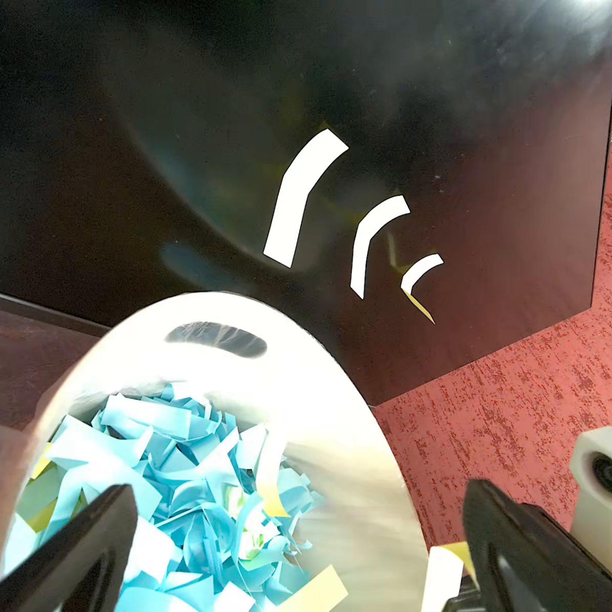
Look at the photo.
planar gripper move to the curled pale yellow sticky note at (322, 593)	0.015 m right, 0.182 m down
fingertip approach offset of the curled pale yellow sticky note at (322, 593)	0.062 m
